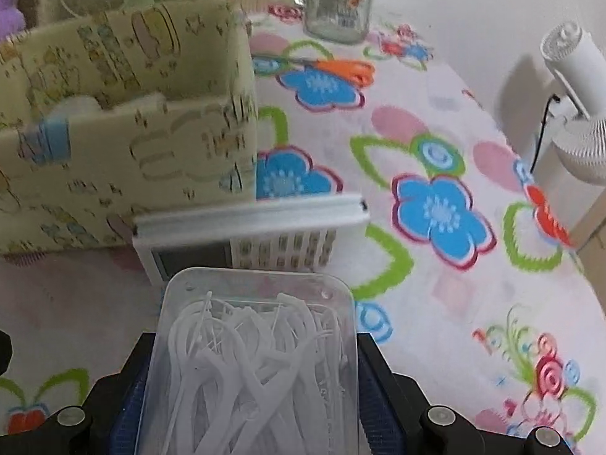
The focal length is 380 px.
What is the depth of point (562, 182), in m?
0.834
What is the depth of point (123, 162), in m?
0.164
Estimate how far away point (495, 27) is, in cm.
49.4
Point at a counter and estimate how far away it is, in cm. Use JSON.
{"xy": [445, 119], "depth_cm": 31.1}
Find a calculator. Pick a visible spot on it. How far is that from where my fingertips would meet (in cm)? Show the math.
Where the fingertips would meet: at (259, 350), depth ≈ 12.9 cm
Calculator: at (253, 239), depth ≈ 18.8 cm
Ahead = object depth − fingertip depth = 18.8 − 12.9 = 5.9 cm
Right of the fingertips ≈ -0.2 cm
Down from the fingertips ≈ -3.9 cm
Straight-line distance = √(ahead² + right² + down²) = √(5.9² + (-0.2)² + (-3.9)²) = 7.1 cm
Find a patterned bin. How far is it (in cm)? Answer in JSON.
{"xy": [86, 149], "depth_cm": 15.4}
